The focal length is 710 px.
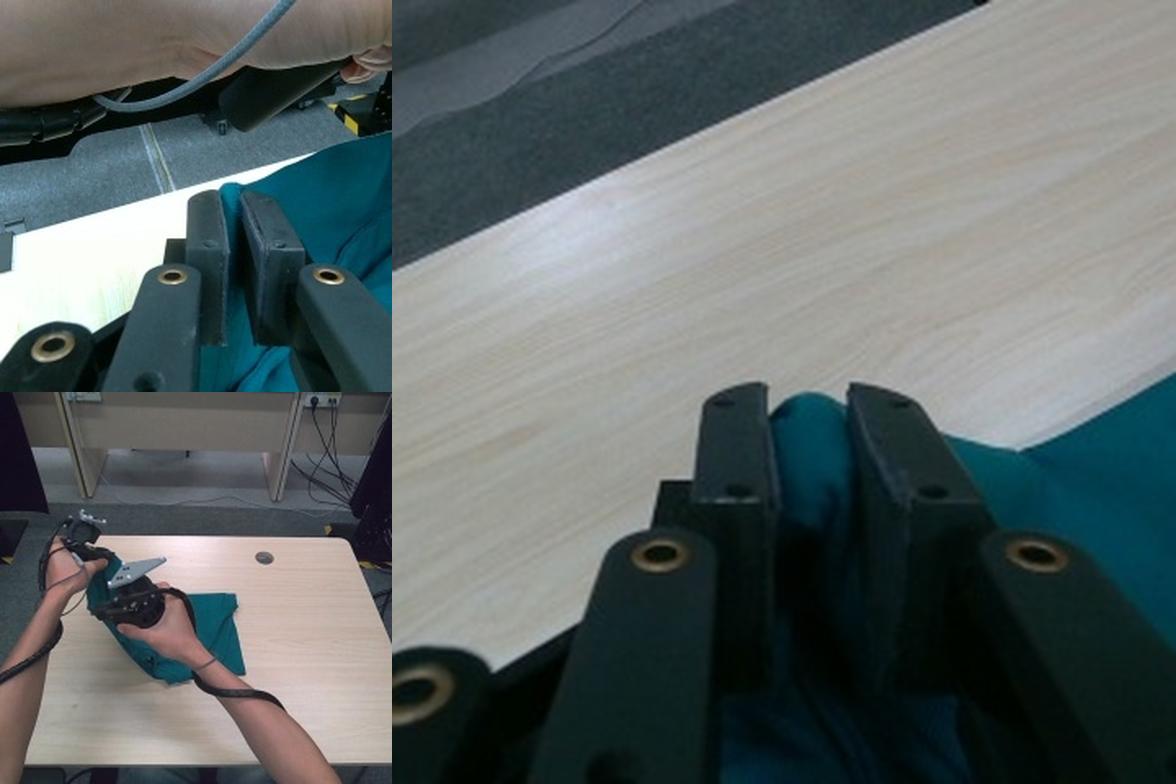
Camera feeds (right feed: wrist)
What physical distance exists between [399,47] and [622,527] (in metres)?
1.698

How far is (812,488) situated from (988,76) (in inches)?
13.04

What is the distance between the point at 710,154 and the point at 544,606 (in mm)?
223

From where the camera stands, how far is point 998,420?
27.2 cm

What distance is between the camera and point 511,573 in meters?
0.252

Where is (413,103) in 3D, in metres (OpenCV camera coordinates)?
(-0.770, -0.601, 1.425)

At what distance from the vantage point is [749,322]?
0.299m

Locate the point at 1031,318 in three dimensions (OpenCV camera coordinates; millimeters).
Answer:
(100, -30, 293)

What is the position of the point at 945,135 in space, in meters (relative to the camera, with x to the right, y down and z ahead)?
(0.077, -0.123, 0.345)

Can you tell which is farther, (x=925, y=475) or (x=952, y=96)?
(x=952, y=96)

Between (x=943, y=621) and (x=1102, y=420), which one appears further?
(x=1102, y=420)

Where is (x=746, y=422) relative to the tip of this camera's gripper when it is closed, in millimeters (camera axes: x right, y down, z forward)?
(-9, -3, -14)

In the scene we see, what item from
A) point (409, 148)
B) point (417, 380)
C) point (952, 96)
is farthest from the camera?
point (409, 148)

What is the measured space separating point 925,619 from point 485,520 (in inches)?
8.88

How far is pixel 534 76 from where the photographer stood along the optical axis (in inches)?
56.46

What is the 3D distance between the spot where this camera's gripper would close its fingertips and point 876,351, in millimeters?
180

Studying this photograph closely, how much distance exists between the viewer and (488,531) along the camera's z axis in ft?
0.854

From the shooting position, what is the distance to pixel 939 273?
0.306 metres

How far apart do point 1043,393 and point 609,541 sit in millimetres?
173

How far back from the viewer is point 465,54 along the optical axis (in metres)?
1.490

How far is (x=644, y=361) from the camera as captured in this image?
0.959ft

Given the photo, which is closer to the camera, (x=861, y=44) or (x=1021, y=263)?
(x=1021, y=263)

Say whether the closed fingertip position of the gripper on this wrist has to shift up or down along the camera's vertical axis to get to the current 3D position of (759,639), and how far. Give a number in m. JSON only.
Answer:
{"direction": "down", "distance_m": 0.020}

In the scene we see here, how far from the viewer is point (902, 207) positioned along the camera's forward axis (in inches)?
12.76

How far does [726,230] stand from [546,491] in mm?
141

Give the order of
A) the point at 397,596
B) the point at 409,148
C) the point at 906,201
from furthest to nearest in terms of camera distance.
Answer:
1. the point at 409,148
2. the point at 906,201
3. the point at 397,596

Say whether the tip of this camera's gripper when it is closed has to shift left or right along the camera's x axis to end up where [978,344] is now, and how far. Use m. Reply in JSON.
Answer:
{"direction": "right", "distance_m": 0.074}
